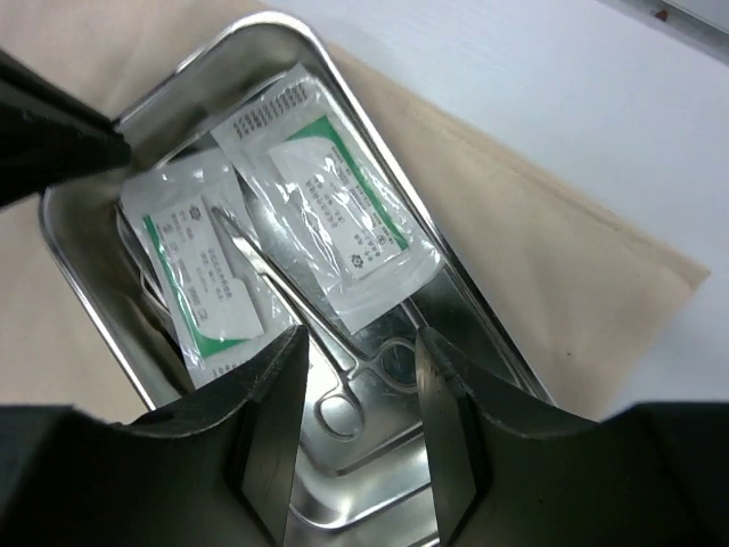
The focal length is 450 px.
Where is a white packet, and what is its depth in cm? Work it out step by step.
Location: (292, 143)
Opposite edges: (259, 98), (401, 301)
Apparent size = sqrt((401 - 259)**2 + (301 - 98)**2) = 248 px
Real size ~ 12.9 cm
Distance from the camera = focal length * real size / apparent size = 450 * 12.9 / 248 = 23.4 cm
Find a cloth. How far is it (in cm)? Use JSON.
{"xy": [583, 290], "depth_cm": 21.5}
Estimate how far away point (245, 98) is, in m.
0.236
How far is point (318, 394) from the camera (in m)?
0.240
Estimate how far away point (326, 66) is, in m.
0.204
